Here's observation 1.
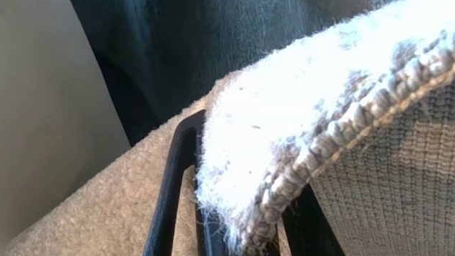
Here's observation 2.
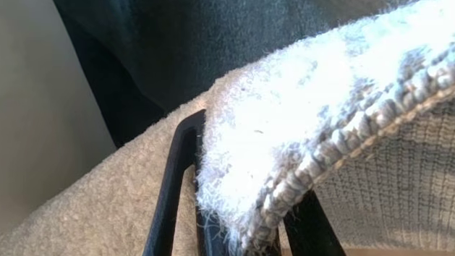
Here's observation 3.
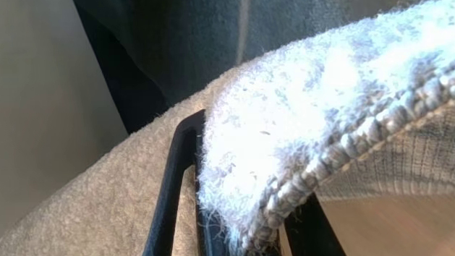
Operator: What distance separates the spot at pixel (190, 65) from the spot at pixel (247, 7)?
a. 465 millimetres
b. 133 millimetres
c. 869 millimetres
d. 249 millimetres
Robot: b.
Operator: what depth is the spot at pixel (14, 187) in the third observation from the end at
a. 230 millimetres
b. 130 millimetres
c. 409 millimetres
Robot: a.
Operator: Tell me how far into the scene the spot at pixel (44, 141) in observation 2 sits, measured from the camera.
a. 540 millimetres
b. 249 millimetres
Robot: b.
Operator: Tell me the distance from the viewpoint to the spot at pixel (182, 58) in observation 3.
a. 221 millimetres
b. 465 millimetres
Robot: b.
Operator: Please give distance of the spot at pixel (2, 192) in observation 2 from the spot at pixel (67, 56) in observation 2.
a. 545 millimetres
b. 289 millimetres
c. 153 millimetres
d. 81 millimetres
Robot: d.
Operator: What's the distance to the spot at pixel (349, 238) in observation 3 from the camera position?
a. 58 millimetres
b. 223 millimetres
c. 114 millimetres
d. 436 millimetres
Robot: d.
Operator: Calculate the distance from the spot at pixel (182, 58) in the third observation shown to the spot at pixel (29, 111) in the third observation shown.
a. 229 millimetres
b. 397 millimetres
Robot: a.
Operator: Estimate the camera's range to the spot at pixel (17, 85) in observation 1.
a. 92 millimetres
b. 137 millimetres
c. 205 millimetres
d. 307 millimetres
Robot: c.
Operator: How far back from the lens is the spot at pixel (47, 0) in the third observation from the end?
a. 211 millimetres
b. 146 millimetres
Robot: a.
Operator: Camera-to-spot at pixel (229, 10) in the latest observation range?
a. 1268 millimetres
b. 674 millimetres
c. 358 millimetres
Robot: c.
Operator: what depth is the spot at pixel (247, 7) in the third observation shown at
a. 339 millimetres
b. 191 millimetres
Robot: a.
